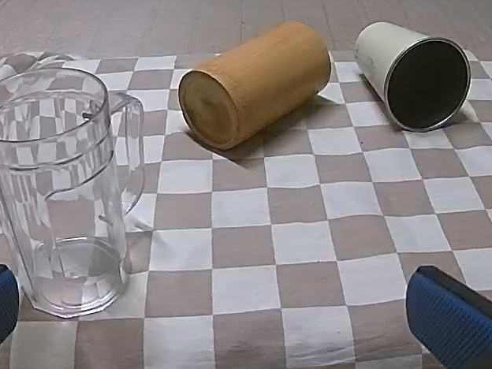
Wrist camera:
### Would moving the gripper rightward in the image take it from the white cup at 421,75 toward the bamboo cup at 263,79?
no

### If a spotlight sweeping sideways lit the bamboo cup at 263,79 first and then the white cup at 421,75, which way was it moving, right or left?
right

